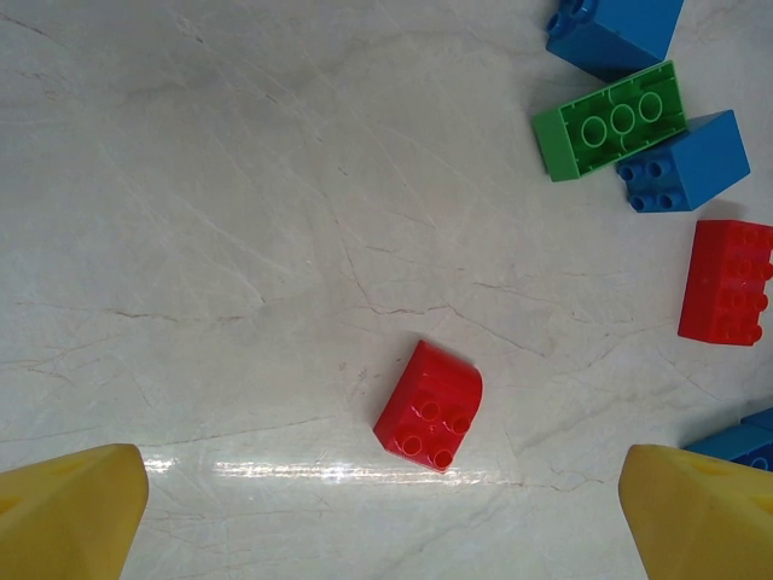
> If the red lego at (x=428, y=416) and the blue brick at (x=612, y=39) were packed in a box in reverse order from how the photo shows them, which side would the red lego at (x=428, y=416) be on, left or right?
Right.
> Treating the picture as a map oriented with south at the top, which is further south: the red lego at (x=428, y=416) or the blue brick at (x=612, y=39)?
The blue brick.
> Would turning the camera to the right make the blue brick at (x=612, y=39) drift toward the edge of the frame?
No.
